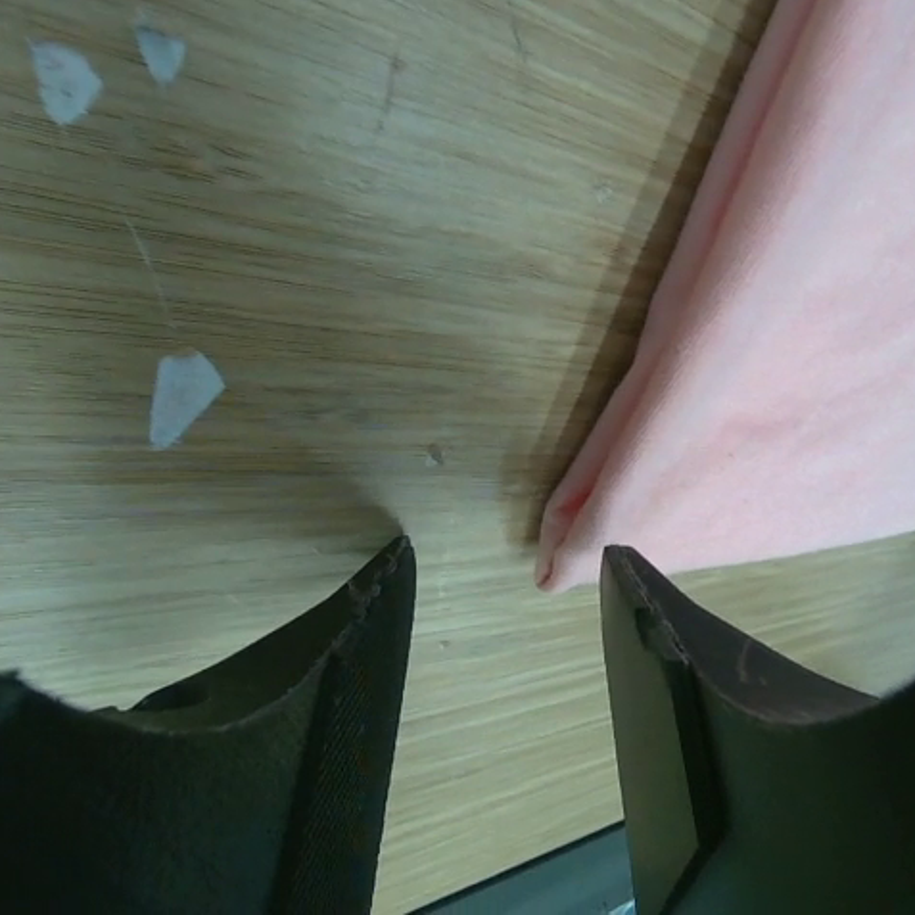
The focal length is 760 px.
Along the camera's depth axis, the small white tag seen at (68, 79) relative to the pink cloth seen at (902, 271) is closer.
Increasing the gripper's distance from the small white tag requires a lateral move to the right.
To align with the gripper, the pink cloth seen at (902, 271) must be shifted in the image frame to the left.
